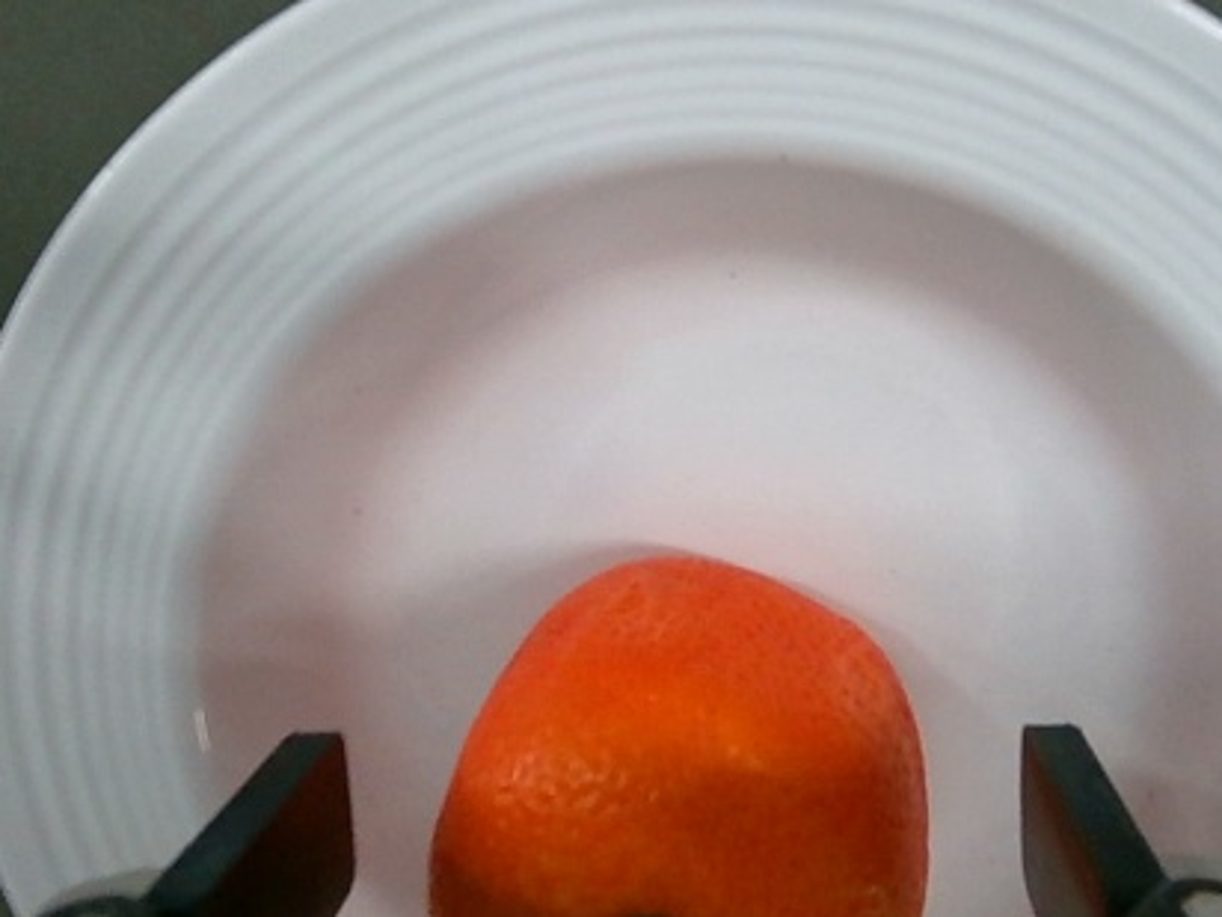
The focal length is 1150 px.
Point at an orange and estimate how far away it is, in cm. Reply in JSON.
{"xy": [680, 805], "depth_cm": 13.1}
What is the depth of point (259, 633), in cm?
16.4
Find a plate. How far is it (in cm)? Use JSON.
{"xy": [754, 90], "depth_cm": 13.9}
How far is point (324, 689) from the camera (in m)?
0.17
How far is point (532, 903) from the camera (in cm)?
13.1
